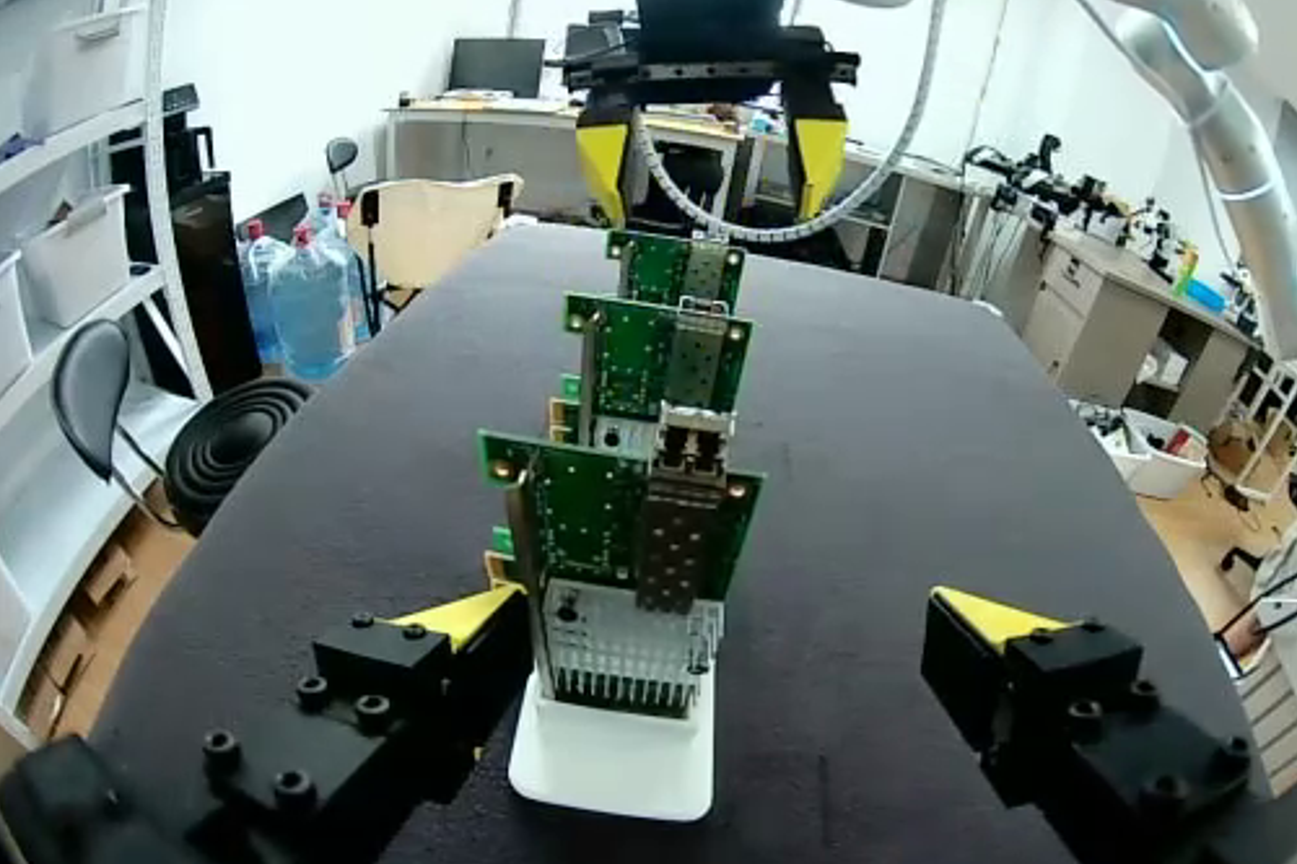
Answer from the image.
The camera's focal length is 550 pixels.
Prompt: Guess how far the white stand is from the lens. Answer in centimeters. Just the number.
Response: 17.4

Prompt: Width of the green circuit board near (652, 356) please. Answer in centimeters. Just the number.
Response: 5.3

Prompt: distance the white stand near (577, 758) and the green circuit board near (652, 356)
Answer in centimeters. Just the number.
Response: 16.0

